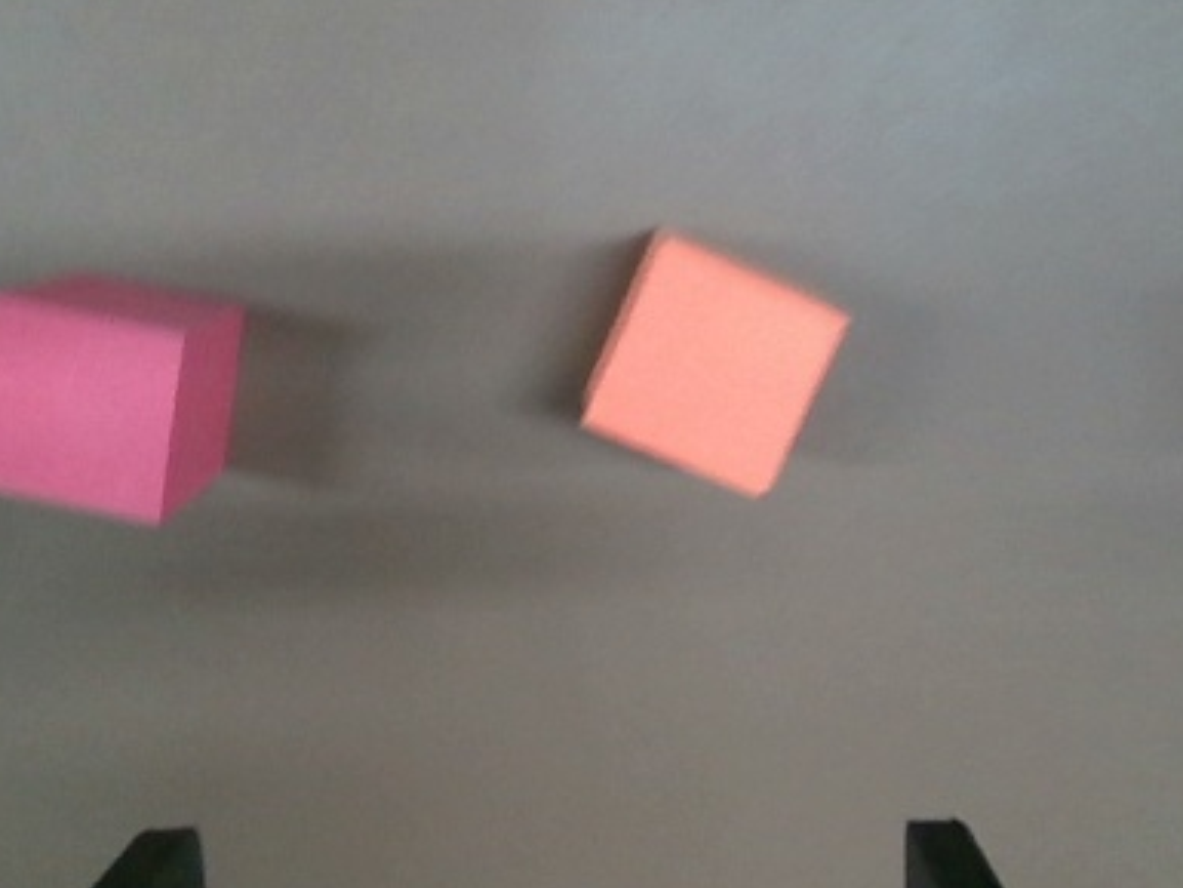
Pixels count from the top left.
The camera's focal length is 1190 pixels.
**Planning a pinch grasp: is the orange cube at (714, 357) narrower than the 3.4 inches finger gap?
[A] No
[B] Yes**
B

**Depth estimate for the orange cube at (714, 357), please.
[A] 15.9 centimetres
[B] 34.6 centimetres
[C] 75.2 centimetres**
B

